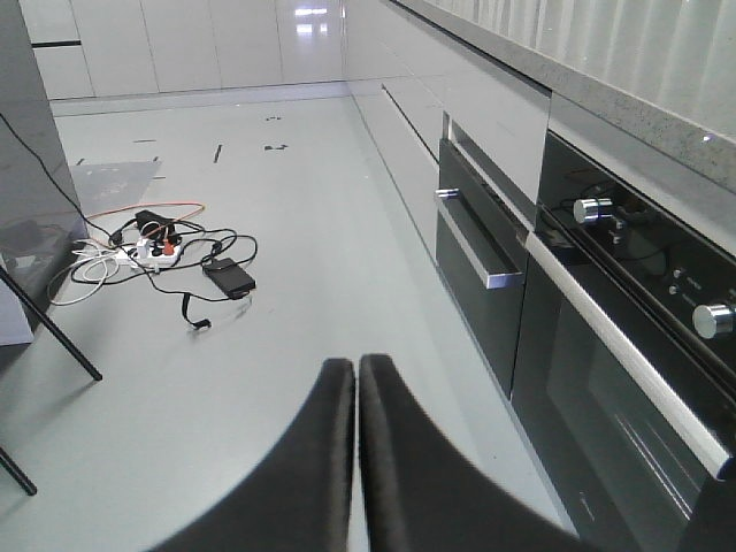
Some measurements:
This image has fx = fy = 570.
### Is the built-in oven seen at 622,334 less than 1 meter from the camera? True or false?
True.

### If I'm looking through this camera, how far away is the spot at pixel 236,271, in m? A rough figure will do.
1.9 meters.

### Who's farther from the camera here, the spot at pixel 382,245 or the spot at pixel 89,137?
The spot at pixel 89,137.

